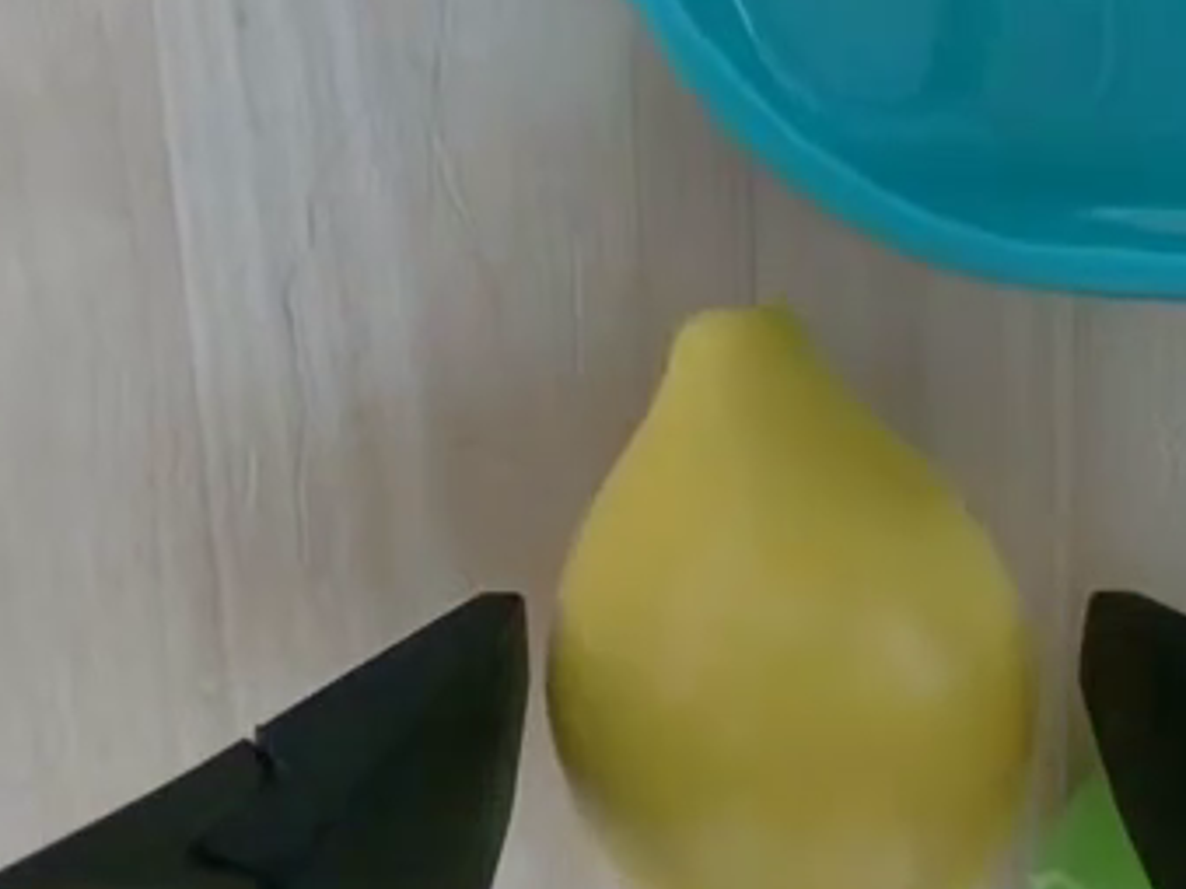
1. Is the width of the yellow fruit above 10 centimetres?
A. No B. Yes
A.
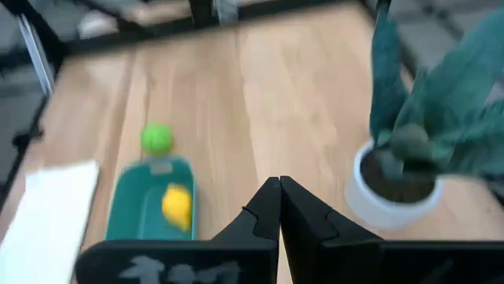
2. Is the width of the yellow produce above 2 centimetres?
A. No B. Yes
B.
